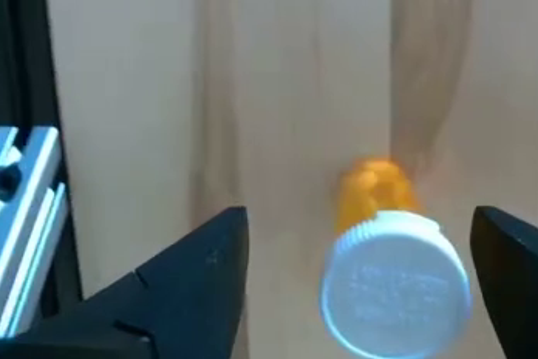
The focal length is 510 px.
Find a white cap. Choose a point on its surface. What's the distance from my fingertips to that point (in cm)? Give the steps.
Where the fingertips would meet: at (375, 240), depth ≈ 10.9 cm
White cap: at (398, 291), depth ≈ 8.3 cm
Forward = object depth - fingertip depth = 8.3 - 10.9 = -2.6 cm
Right of the fingertips ≈ 0.1 cm
Down from the fingertips ≈ 0.4 cm
Distance = sqrt(forward^2 + right^2 + down^2) = sqrt((-2.6)^2 + 0.1^2 + 0.4^2) = 2.6 cm
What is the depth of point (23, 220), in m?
0.131
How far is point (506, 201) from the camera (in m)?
0.139
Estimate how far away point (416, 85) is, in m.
0.135
